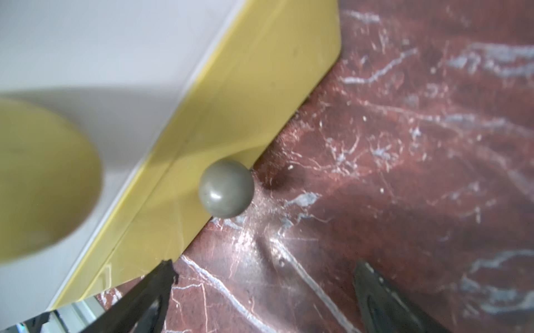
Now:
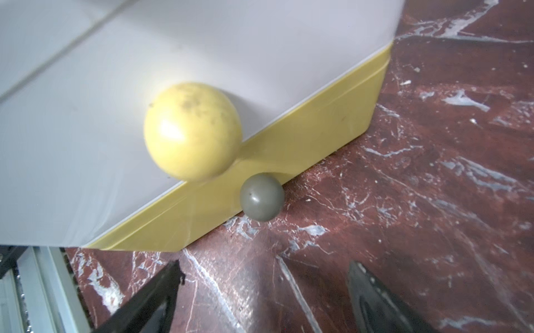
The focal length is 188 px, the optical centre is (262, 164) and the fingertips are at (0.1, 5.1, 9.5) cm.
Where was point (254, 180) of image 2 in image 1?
[208, 174]
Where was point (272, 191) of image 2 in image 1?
[234, 179]
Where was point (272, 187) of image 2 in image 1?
[233, 174]
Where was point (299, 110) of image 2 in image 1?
[215, 65]
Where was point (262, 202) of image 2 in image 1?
[225, 196]
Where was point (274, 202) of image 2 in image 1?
[239, 191]
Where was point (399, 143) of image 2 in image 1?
[385, 57]
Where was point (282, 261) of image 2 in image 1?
[278, 243]
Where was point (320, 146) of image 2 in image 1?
[281, 100]
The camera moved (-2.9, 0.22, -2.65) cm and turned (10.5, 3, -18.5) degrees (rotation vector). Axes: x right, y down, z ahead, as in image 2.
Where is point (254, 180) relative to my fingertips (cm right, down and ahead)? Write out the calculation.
Match in image 1: (208, 174)
Lens distortion: small
With the camera's turn undone = (208, 174) rotated by (-10.5, -3, 18.5) degrees = (190, 189)
Parallax in x = 190 - 254 = -64 px
Pixels from centre = 190 - 262 = -72 px
Depth = (focal length × move right - pixels from centre × move ahead) / parallax = (188 × (-2.9) - (-72) × (-2.65)) / (-64) = (-545.2 - 190.8) / (-64) = -736 / (-64) = 11.5 cm
Right of the camera = (x - centre x) × depth / focal length = (254 - 262) × 11.5 / 188 = -0.5 cm
Down from the camera = (y - centre y) × depth / focal length = (180 - 164) × 11.5 / 188 = 1.0 cm
From the fingertips = (right, down, depth) - fingertips = (-0.5, 1.0, 11.5) - (0.1, 5.1, 9.5) = (-0.6, -4.1, 2.0) cm
If I closed now, would that point be between the fingertips? no
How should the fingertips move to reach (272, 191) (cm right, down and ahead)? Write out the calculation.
Match in image 1: (234, 179)
Lens distortion: small
With the camera's turn undone = (234, 179) rotated by (-10.5, -3, 18.5) degrees = (214, 202)
Parallax in x = 214 - 272 = -58 px
Pixels from centre = 214 - 262 = -48 px
Depth = (focal length × move right - pixels from centre × move ahead) / parallax = (188 × (-2.9) - (-48) × (-2.65)) / (-58) = (-545.2 - 127.2) / (-58) = -672.4 / (-58) = 11.6 cm
Right of the camera = (x - centre x) × depth / focal length = (272 - 262) × 11.6 / 188 = 0.6 cm
Down from the camera = (y - centre y) × depth / focal length = (191 - 164) × 11.6 / 188 = 1.7 cm
From the fingertips = (right, down, depth) - fingertips = (0.6, 1.7, 11.6) - (0.1, 5.1, 9.5) = (0.5, -3.4, 2.1) cm
If I closed now, would that point be between the fingertips? no
